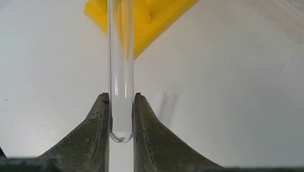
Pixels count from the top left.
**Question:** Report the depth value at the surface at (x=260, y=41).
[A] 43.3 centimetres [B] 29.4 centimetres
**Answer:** [B]

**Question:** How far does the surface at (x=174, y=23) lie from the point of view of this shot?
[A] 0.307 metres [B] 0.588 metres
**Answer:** [A]

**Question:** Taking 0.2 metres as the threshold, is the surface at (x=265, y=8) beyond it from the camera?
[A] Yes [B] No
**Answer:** [A]

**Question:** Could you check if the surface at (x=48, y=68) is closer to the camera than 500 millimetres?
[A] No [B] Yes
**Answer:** [B]

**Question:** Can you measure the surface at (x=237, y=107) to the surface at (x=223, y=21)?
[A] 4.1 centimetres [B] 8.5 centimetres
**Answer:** [B]

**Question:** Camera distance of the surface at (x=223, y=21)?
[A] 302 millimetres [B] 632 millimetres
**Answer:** [A]

